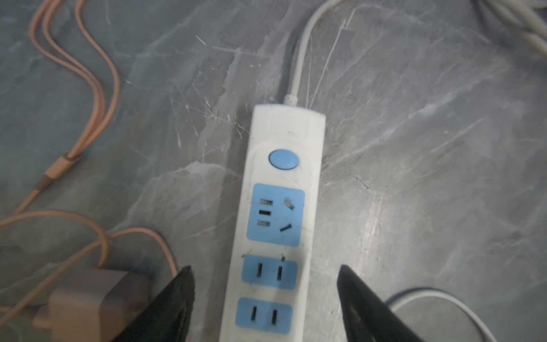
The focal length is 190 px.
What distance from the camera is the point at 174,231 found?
0.151 m

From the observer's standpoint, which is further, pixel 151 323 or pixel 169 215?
pixel 169 215

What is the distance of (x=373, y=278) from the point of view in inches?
5.77

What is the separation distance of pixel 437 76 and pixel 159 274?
27.4 centimetres

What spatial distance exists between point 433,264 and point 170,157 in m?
0.222

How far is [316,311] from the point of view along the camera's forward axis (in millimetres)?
144

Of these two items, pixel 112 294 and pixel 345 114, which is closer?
pixel 112 294

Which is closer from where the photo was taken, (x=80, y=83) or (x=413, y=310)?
(x=413, y=310)

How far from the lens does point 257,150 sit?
12.9 cm

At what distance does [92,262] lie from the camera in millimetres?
148

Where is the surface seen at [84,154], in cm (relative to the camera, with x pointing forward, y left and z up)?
(15.8, 15.1, 1.0)

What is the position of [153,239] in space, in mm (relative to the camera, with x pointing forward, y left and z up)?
(150, 90, -53)

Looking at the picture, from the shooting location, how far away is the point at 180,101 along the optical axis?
162mm

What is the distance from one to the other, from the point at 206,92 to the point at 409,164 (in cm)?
17.8

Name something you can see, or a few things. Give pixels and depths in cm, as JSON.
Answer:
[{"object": "dusty pink plug", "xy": [88, 298], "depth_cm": 11.4}, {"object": "power strip", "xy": [278, 234], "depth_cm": 12.3}]

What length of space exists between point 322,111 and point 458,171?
0.389 ft

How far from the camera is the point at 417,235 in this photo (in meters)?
0.150

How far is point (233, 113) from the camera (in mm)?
161
